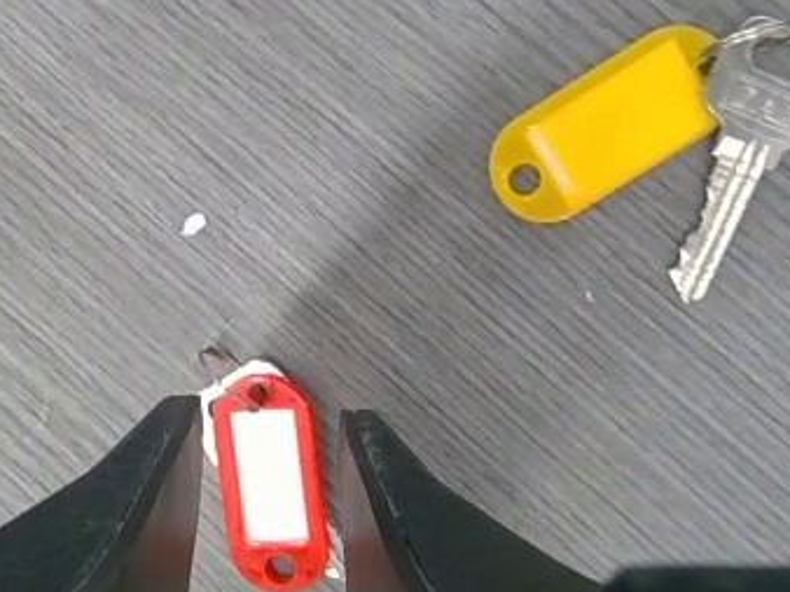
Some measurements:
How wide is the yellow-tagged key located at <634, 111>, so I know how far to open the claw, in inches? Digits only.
0.8
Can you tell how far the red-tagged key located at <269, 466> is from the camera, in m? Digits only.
0.191
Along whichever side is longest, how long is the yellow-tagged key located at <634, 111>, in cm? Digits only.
4.2
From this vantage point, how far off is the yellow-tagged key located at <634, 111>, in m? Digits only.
0.170
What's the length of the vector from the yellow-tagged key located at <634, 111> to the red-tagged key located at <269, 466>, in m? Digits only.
0.100
